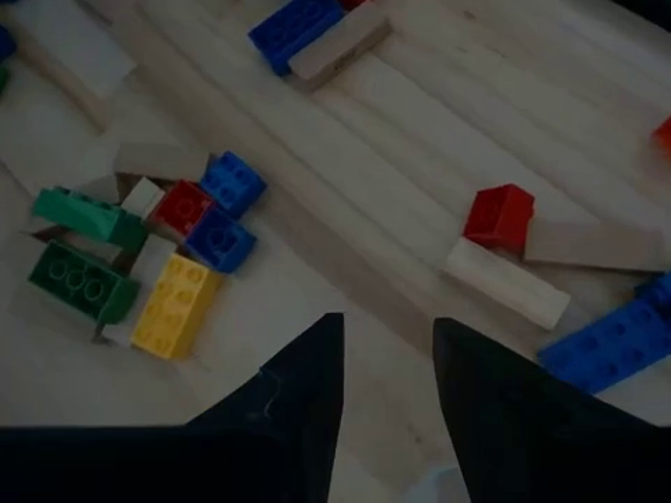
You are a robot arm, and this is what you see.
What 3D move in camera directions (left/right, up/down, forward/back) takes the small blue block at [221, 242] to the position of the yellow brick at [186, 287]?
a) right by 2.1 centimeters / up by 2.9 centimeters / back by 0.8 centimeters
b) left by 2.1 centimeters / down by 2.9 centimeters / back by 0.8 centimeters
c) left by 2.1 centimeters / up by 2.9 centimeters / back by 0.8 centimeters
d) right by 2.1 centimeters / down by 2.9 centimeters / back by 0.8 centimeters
b
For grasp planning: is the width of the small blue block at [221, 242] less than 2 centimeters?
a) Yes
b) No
b
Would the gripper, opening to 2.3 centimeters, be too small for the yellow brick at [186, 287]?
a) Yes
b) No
a
